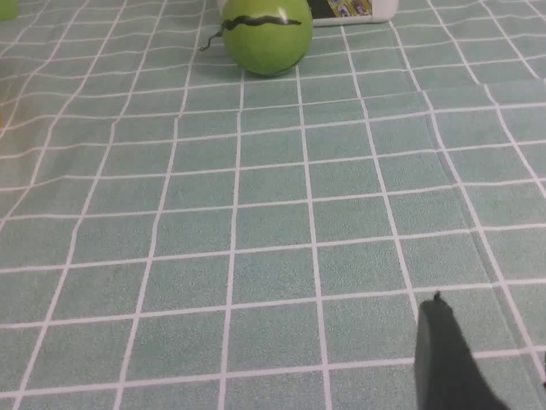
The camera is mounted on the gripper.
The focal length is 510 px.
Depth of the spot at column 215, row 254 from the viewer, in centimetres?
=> 29.8 centimetres.
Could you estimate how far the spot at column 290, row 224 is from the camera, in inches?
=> 12.1 inches.
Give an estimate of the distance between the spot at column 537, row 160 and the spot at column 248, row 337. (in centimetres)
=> 21.9 centimetres.
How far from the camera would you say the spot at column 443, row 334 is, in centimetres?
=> 9.4 centimetres.
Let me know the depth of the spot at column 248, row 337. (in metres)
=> 0.251 metres.
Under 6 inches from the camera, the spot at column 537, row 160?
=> No.
